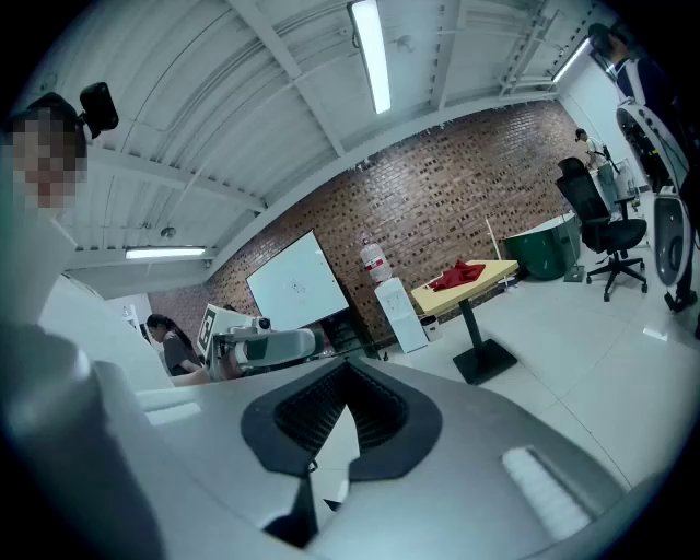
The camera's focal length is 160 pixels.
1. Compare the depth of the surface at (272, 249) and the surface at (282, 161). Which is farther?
surface at (272, 249)
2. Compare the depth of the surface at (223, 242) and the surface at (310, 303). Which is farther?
surface at (223, 242)
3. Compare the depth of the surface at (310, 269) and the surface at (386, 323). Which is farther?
surface at (386, 323)
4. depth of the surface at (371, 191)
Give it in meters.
2.04
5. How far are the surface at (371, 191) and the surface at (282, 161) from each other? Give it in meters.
1.29
